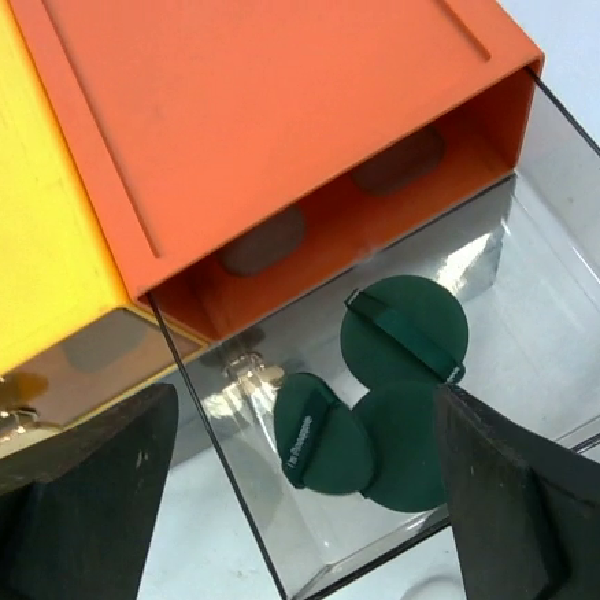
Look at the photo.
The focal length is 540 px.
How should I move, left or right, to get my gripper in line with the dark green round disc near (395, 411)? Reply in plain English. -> To reach the dark green round disc near (395, 411), the hand has to go right.
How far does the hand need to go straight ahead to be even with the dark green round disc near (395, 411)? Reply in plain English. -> Along where the gripper points, the separation between its tips and the dark green round disc near (395, 411) is 3.0 centimeters.
